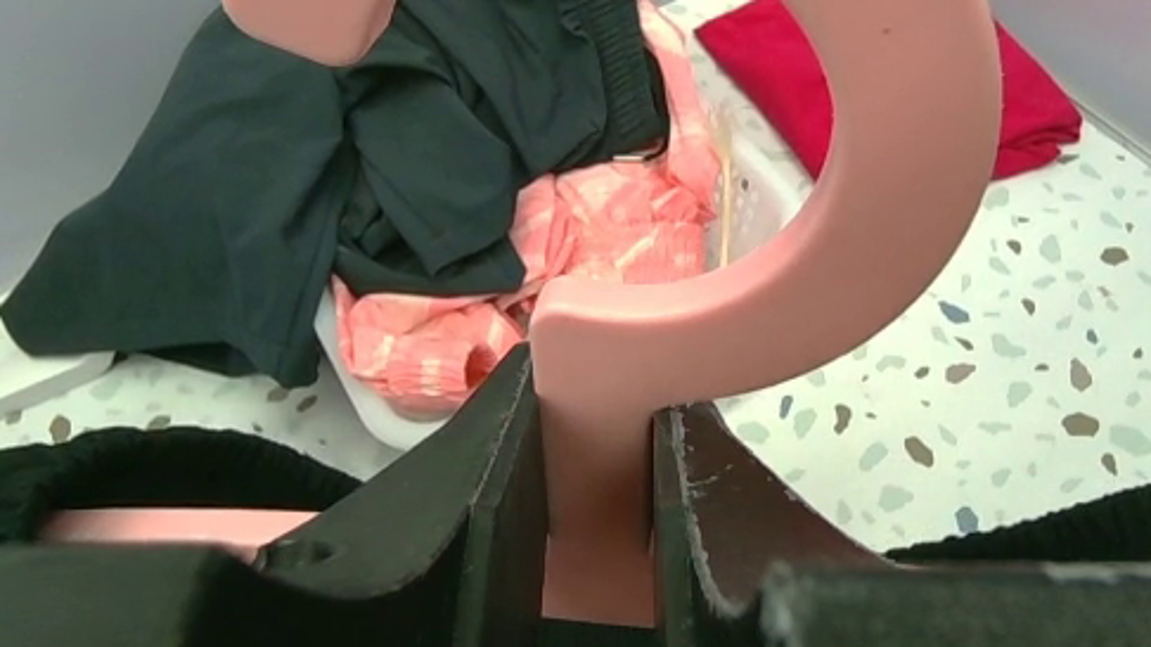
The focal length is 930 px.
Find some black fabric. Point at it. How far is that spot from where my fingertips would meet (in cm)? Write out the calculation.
Where the fingertips would meet: at (603, 369), depth ≈ 14.8 cm
Black fabric: at (278, 167), depth ≈ 52.7 cm
Ahead = object depth - fingertip depth = 52.7 - 14.8 = 37.9 cm
Right of the fingertips ≈ -20.7 cm
Down from the fingertips ≈ -5.2 cm
Straight-line distance = √(ahead² + right² + down²) = √(37.9² + (-20.7)² + (-5.2)²) = 43.5 cm
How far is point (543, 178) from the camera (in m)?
0.57
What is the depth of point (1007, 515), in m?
0.51
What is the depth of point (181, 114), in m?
0.55
